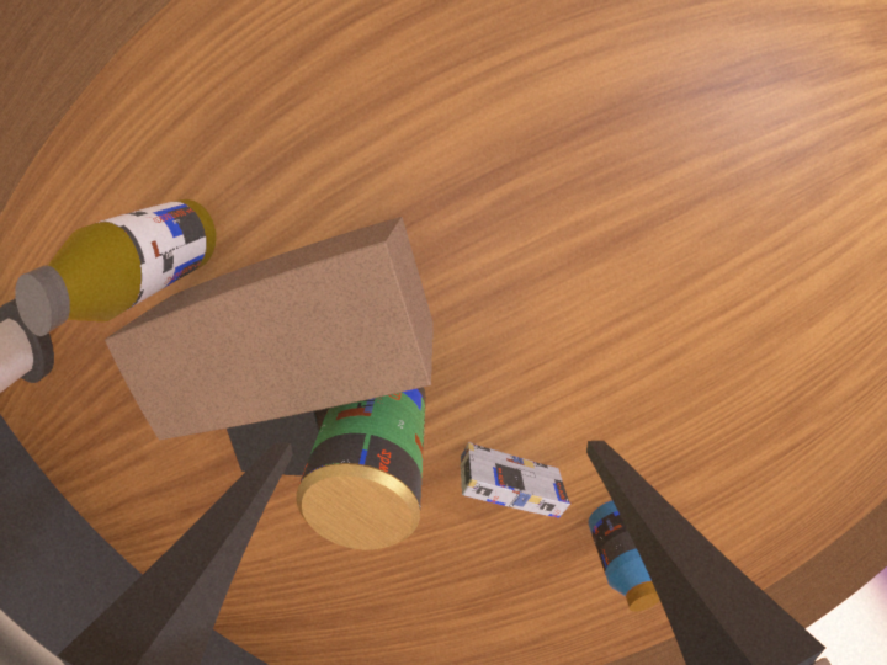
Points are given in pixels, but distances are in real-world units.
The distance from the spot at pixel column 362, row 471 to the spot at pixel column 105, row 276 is 159 millimetres.
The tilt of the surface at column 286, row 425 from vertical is 90°.
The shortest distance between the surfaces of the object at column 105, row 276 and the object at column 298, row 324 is 11 millimetres.
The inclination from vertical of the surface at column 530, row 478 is 0°.
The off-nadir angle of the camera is 23°.
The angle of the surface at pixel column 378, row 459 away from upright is 0°.
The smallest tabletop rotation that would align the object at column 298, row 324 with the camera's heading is 76°.
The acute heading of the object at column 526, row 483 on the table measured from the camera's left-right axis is 22°.
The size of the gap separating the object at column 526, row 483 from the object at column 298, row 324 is 106 millimetres.
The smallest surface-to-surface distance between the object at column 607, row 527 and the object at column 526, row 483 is 70 millimetres.
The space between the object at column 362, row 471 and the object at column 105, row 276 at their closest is 130 millimetres.
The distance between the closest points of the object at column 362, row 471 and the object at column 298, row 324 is 13 millimetres.
